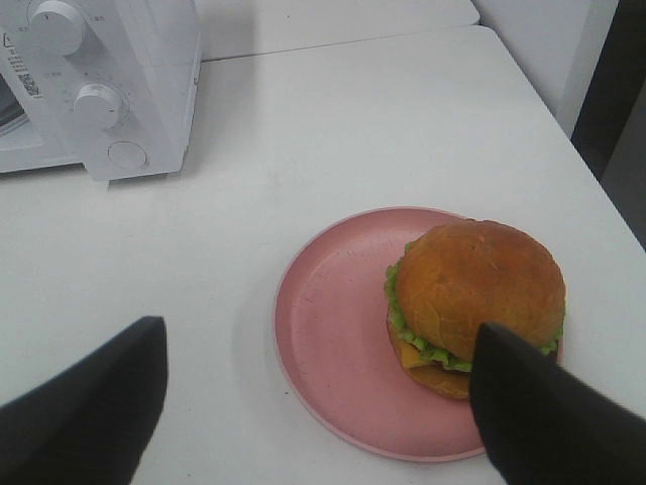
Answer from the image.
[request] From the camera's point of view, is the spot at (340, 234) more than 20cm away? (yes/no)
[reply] yes
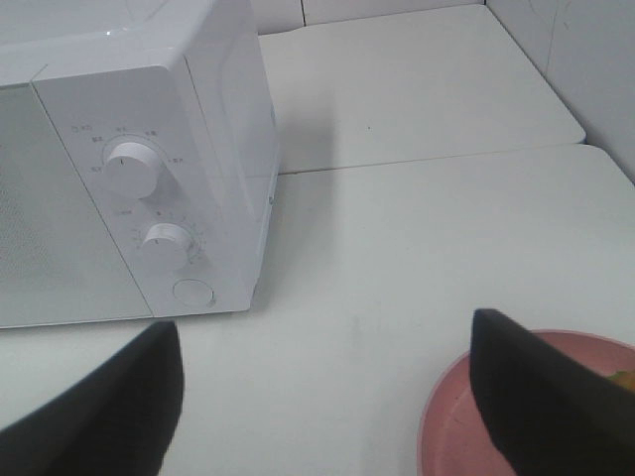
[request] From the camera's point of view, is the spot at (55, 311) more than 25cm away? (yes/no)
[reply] yes
